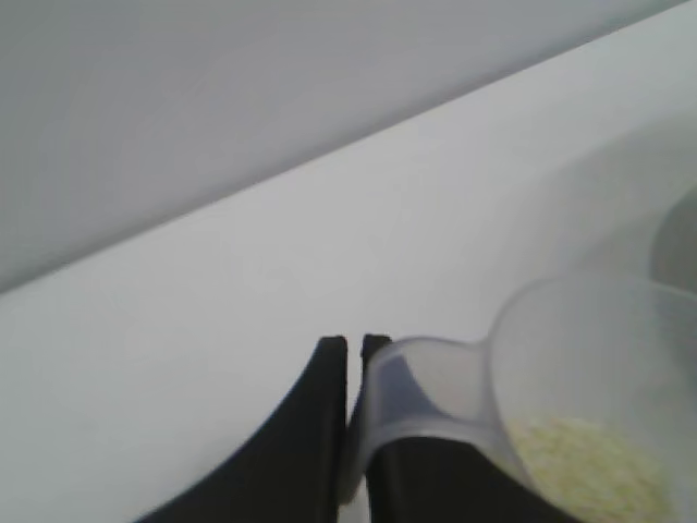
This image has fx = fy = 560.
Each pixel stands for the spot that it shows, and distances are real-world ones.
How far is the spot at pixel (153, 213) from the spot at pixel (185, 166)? 3 cm
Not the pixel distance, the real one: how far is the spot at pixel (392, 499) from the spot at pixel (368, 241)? 22 cm
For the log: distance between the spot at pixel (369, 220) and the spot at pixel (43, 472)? 18 cm
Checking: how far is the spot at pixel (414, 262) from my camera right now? 26 cm
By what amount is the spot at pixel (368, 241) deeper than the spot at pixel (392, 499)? 22 cm
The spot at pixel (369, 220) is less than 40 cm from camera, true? Yes
